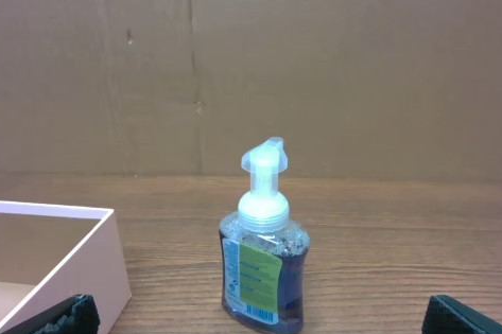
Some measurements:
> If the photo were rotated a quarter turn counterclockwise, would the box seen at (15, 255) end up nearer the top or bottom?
bottom
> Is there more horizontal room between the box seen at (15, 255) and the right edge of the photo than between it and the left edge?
yes
